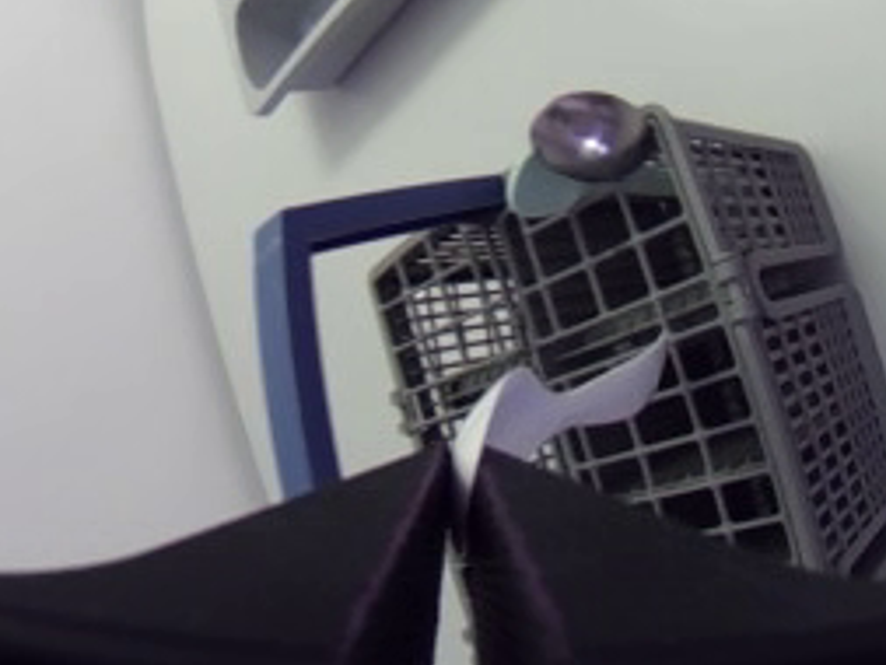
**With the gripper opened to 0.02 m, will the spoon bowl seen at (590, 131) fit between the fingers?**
no

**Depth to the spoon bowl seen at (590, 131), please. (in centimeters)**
Measured from the camera, the spoon bowl seen at (590, 131) is 22 cm away.

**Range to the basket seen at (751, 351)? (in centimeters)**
Along the camera's viewing axis, the basket seen at (751, 351) is 20 cm out.

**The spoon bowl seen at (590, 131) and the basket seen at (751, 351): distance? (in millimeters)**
The distance of the spoon bowl seen at (590, 131) from the basket seen at (751, 351) is about 75 mm.

